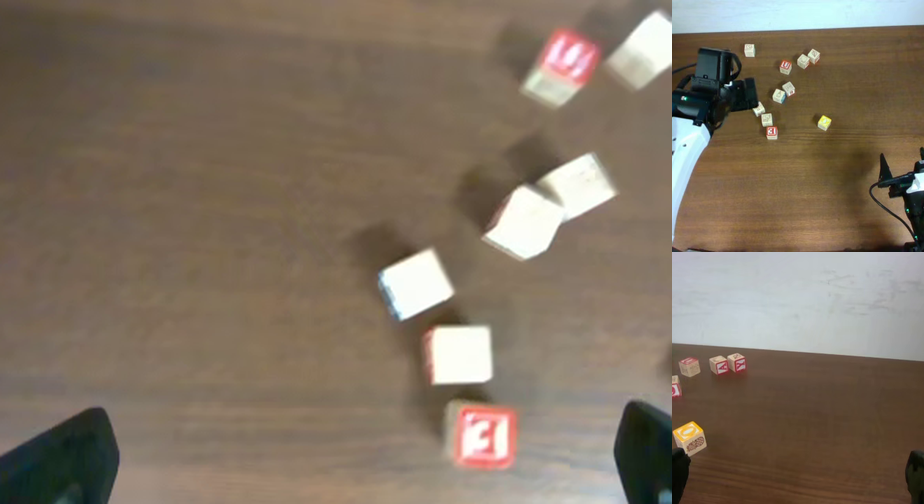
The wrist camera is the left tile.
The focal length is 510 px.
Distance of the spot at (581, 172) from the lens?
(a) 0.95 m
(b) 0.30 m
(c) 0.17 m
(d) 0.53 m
(b)
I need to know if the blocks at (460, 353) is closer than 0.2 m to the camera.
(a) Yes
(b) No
(b)
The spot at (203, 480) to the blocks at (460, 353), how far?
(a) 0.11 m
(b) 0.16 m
(b)
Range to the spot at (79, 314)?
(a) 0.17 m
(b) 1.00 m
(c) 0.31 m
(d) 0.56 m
(c)
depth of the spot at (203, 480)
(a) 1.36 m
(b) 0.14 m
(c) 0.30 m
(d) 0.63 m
(c)
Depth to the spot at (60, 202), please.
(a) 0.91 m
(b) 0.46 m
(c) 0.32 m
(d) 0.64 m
(c)
